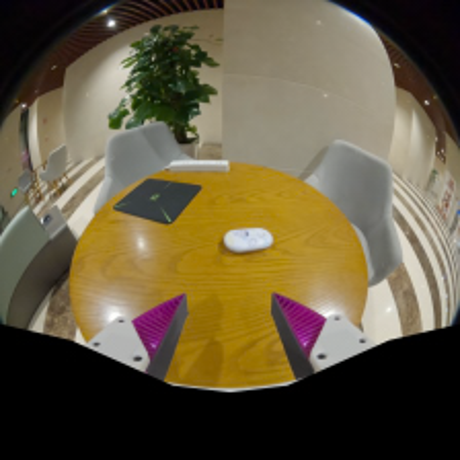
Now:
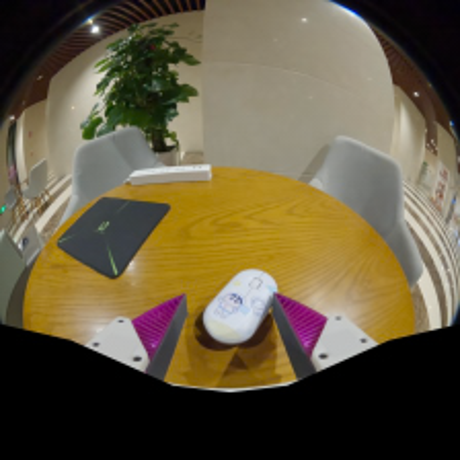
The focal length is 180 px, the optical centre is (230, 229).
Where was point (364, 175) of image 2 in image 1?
[356, 174]
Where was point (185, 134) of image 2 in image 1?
[205, 127]
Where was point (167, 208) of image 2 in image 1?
[199, 188]
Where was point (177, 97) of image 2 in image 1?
[199, 97]
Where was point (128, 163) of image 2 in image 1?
[157, 153]
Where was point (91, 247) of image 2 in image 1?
[147, 208]
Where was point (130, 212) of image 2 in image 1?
[173, 189]
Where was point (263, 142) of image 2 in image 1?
[271, 143]
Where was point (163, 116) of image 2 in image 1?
[187, 113]
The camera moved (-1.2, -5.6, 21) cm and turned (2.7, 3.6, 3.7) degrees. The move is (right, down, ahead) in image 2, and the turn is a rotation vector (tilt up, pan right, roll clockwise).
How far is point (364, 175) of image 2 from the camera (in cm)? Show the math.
Match in image 1: (356, 174)
Lens distortion: too large to triangulate
Estimated depth ~ 72.7 cm
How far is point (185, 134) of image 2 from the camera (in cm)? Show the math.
Match in image 1: (205, 127)
Lens distortion: too large to triangulate
Estimated depth ~ 325.7 cm
